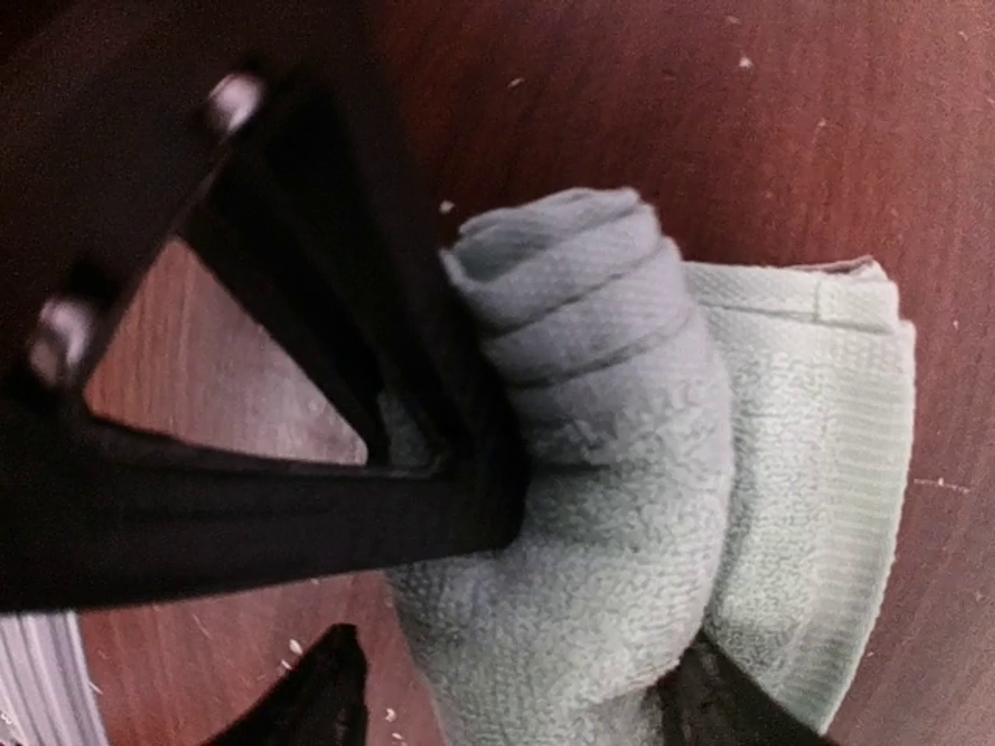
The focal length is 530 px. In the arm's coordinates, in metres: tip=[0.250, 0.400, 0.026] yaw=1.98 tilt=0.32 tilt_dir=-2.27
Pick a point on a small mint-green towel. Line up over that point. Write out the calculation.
Small mint-green towel: pixel (622, 467)
Where the gripper would land: (523, 612)
Error right in the picture ≈ 0.018 m
Error up in the picture ≈ 0.046 m
Picture right, in the arm's axes = (cos(yaw), sin(yaw)) = (cos(1.98), sin(1.98)) = (-0.398, 0.917)
Picture up, in the arm's axes = (-sin(yaw), cos(yaw)) = (-0.917, -0.398)
Move = error right × picture right + error up × picture up = 0.018 × (-0.398, 0.917) + 0.046 × (-0.917, -0.398) = (-0.049, -0.002) m
Target = tip + move = (0.250, 0.400) + (-0.049, -0.002) = (0.201, 0.398) m
Length of the move = √((-0.049)² + (-0.002)²) = 0.049 m
Lined up before the move (within 0.02 m)? 0.049 ≥ 0.02, so no
